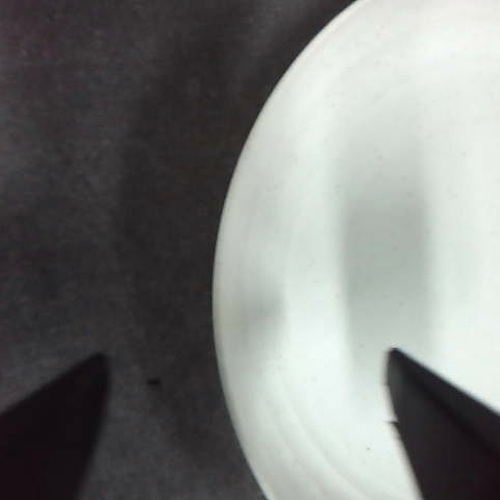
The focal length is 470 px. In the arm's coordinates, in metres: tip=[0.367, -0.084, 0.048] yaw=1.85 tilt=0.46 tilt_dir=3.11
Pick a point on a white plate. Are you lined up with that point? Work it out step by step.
White plate: pixel (399, 208)
Going straight down, the gripper lands at: (249, 361)
Error right in the picture ≈ 0.053 m
Error up in the picture ≈ 0.045 m
Picture right, in the arm's axes = (cos(yaw), sin(yaw)) = (cos(1.85), sin(1.85)) = (-0.276, 0.961)
Picture up, in the arm's axes = (-sin(yaw), cos(yaw)) = (-0.961, -0.276)
Move = error right · picture right + error up · picture up = 0.053 · (-0.276, 0.961) + 0.045 · (-0.961, -0.276) = (-0.058, 0.039) m
Goal = tip + move = (0.367, -0.084) + (-0.058, 0.039) = (0.309, -0.045) m
Length of the move = √((-0.058)² + 0.039²) = 0.070 m
Lined up (within 0.02 m)? 0.070 ≥ 0.02, so no
